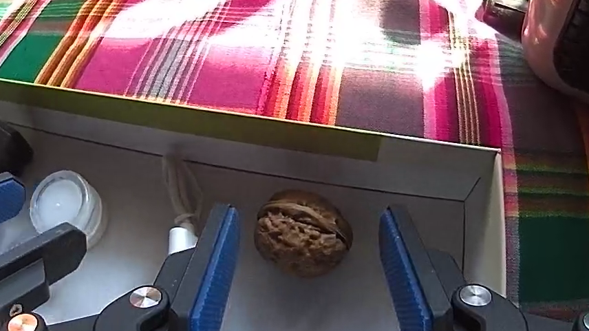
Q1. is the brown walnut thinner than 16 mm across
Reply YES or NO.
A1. NO.

